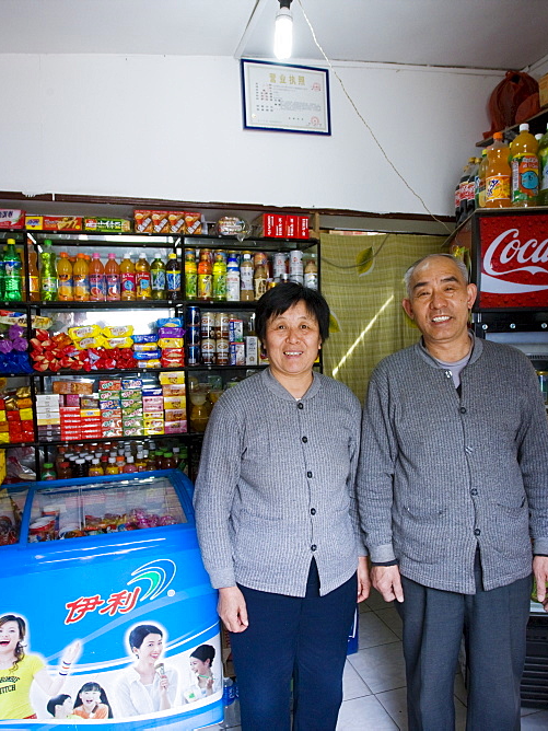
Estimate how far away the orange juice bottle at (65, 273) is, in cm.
320.7
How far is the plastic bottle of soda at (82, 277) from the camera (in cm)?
321.5
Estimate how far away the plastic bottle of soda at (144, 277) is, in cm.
334.8
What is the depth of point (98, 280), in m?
3.23
